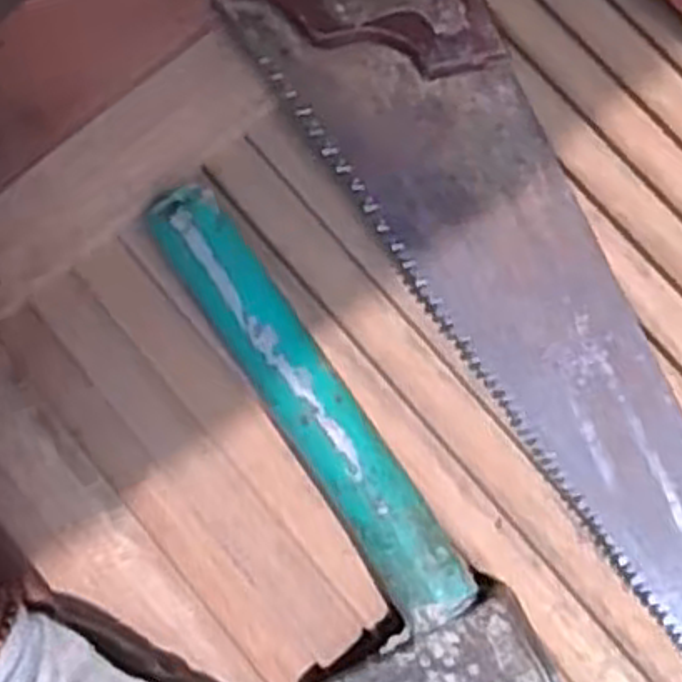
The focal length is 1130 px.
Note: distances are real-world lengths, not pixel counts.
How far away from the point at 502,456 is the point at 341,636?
0.342ft

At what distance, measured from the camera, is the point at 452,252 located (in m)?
0.497

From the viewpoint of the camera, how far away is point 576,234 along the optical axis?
0.501 metres

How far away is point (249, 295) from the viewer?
1.563ft

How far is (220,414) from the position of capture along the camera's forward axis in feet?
1.677

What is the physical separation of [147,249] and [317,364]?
0.338 ft

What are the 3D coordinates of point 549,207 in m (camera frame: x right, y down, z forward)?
(0.093, -0.060, 0.502)

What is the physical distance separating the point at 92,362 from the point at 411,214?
0.158 metres

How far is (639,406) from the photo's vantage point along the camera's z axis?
1.610ft

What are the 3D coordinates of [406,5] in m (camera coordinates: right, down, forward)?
(0.029, -0.150, 0.503)

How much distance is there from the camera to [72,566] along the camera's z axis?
0.480 metres

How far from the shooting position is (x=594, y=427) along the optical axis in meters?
0.487

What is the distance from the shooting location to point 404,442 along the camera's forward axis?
0.508 m

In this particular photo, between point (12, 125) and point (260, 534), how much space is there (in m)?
0.217

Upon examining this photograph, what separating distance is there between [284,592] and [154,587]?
55 millimetres

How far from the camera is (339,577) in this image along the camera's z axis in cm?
48.9

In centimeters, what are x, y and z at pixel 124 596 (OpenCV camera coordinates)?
(-9.1, 10.7, 47.6)

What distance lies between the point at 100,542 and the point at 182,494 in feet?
0.132
